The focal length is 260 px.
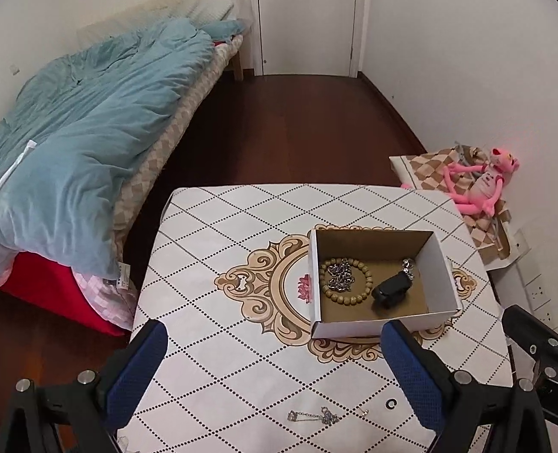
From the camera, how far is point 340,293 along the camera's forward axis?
13.42 inches

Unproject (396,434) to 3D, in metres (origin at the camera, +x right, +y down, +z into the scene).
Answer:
(0.145, 0.245, 0.216)

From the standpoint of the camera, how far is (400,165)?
880mm

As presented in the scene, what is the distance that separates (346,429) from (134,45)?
79.70 inches

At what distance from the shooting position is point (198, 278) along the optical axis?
0.360 metres

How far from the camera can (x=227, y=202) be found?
454 mm

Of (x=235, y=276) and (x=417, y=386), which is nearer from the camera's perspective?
(x=417, y=386)

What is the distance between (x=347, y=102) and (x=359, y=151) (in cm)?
65.0

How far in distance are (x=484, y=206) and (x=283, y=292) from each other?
2.283ft

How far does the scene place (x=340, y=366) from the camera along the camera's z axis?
0.280 metres

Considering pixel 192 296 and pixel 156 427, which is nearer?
pixel 156 427

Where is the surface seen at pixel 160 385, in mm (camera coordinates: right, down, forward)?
(-148, 197, 260)

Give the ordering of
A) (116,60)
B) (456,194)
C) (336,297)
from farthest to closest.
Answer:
(116,60)
(456,194)
(336,297)

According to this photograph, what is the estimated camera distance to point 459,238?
39.8 cm

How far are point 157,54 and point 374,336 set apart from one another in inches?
47.99

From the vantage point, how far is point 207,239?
403 millimetres

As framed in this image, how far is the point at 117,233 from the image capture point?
458mm

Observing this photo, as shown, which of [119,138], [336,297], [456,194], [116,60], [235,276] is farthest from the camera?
[116,60]

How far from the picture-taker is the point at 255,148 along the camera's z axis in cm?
131.4

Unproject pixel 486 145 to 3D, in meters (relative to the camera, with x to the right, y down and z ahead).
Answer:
(0.783, -0.323, 0.731)

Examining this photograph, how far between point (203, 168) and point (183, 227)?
2.852 ft

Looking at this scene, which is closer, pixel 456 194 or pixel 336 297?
pixel 336 297

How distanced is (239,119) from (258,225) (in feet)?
4.293
